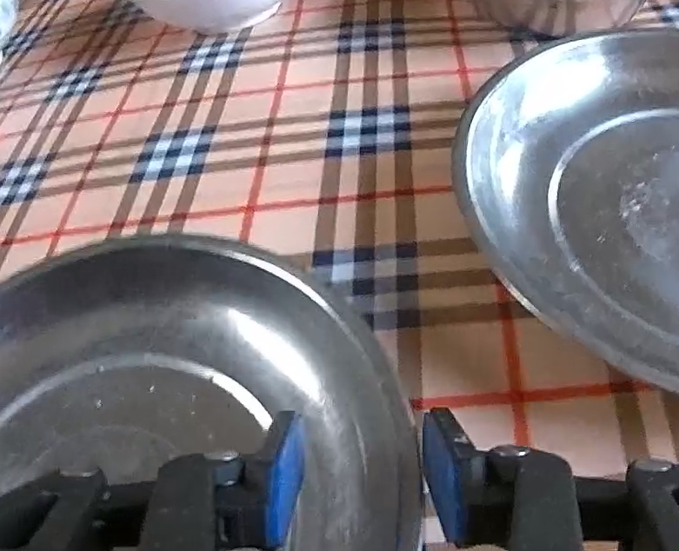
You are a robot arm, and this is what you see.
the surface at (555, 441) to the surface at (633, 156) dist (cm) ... 14.4
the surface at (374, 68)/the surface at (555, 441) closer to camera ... surface at (555, 441)
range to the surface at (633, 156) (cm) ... 26.3
